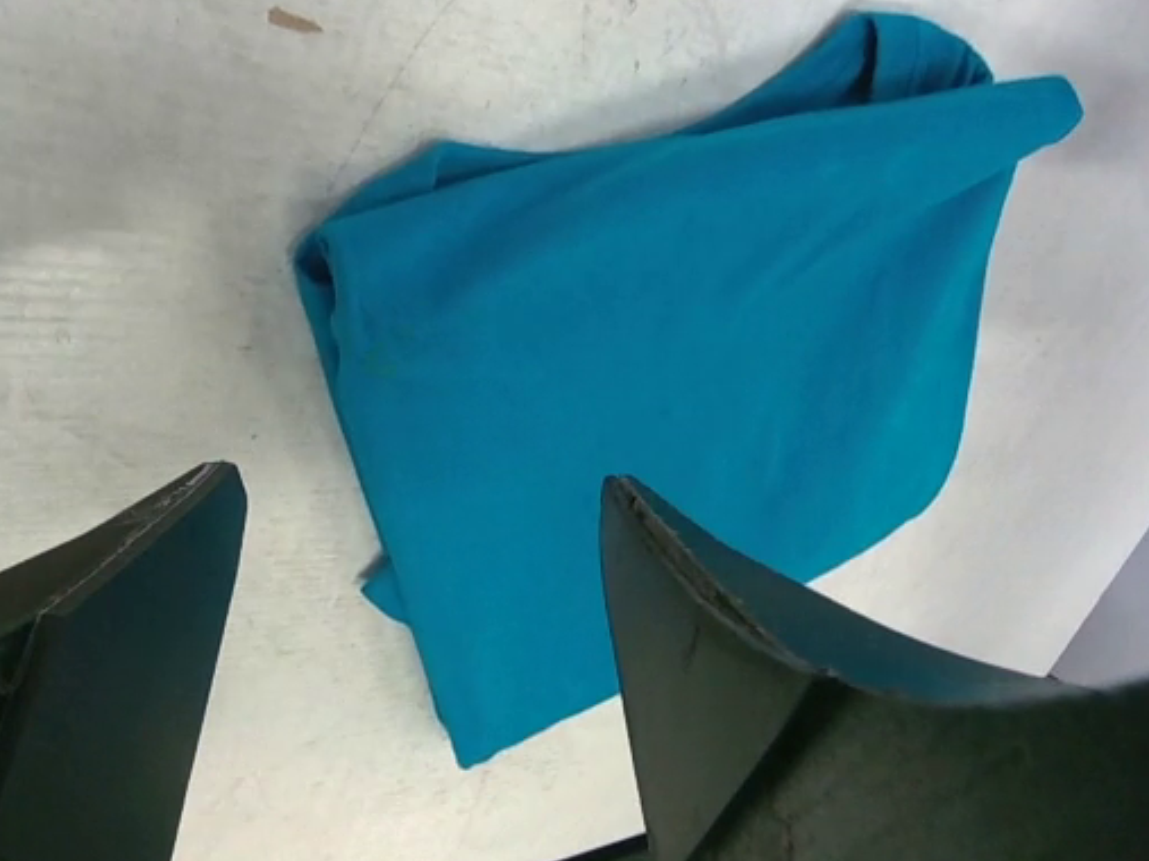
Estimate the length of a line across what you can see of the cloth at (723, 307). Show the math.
True size ~ 23.3 cm
Edge pixels: (369, 504), (1079, 111)
Size in the image = sqrt((1079 - 369)**2 + (504 - 111)**2) = 812 px
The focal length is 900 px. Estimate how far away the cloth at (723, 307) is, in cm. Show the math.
Depth = focal length * true size / size in the image = 900 * 23.3 / 812 = 25.8 cm
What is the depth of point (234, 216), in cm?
20.4
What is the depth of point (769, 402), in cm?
29.4
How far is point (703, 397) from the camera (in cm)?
28.2
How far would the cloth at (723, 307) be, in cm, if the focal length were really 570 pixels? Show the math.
Depth = focal length * true size / size in the image = 570 * 23.3 / 812 = 16.4 cm
